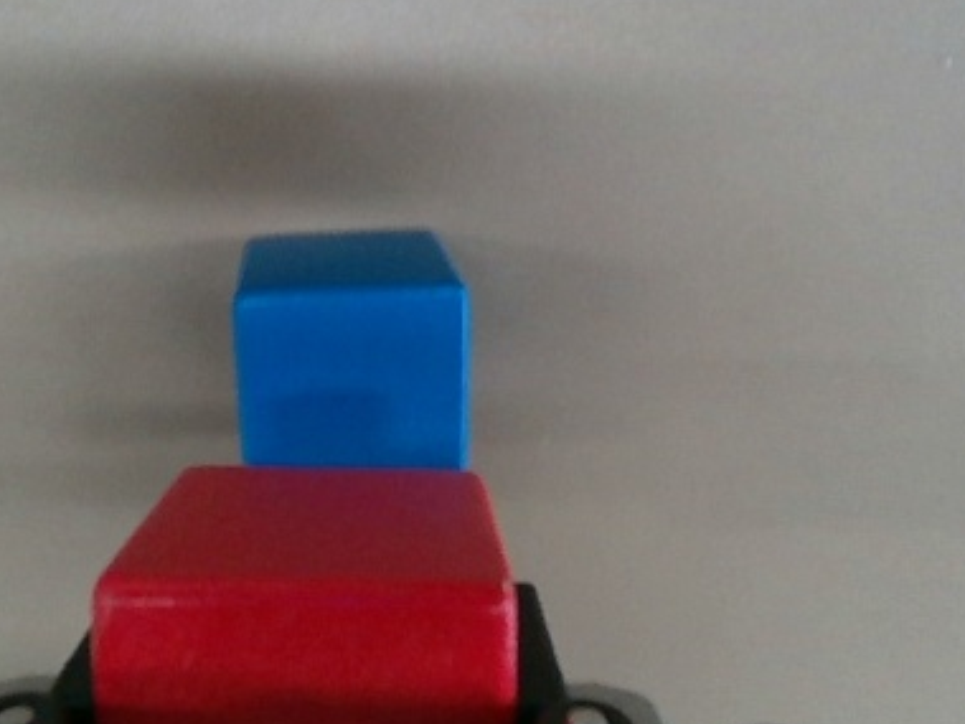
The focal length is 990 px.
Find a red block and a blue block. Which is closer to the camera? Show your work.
Red block: at (300, 656), depth ≈ 12.5 cm
Blue block: at (349, 351), depth ≈ 20.9 cm
Depths: 12.5 < 20.9
Answer: red block
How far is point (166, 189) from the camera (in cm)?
24.2
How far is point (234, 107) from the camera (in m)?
0.24
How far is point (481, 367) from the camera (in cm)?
26.3
